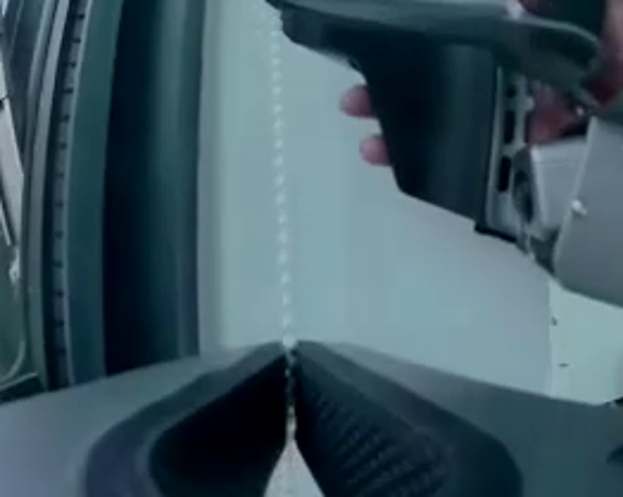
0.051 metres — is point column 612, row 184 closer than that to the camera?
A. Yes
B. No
B
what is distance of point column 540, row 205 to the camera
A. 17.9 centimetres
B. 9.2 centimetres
B
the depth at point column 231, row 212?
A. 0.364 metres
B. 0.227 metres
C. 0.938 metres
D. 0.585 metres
B
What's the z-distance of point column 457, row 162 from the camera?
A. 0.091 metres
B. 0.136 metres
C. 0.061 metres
B
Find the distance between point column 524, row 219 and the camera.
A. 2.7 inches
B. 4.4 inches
B
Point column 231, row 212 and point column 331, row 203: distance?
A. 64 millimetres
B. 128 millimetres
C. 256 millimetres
A
